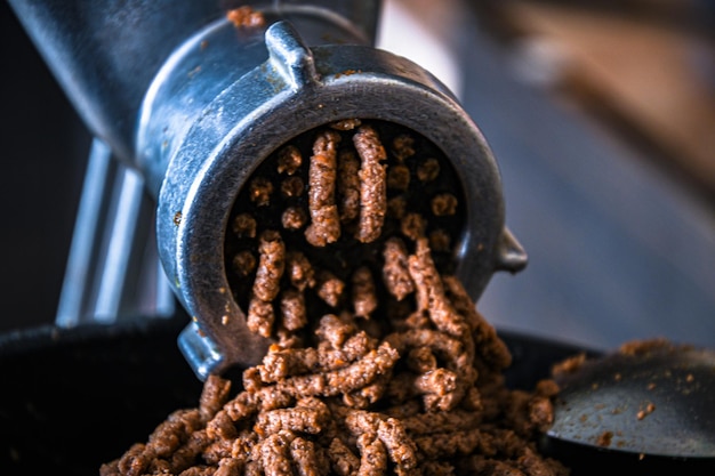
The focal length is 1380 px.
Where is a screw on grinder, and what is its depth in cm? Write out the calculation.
Position in the image: (243, 156)
Edges: (147, 180), (493, 163)
Size in the image = √((493 - 147)² + (180 - 163)²) = 346 px
Physical size ≈ 7.8 cm
Distance = focal length × physical size / size in the image = 1380 × 7.8 / 346 = 31.1 cm
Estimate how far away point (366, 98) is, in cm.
30.2
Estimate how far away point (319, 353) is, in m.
0.321
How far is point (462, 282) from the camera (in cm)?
34.1
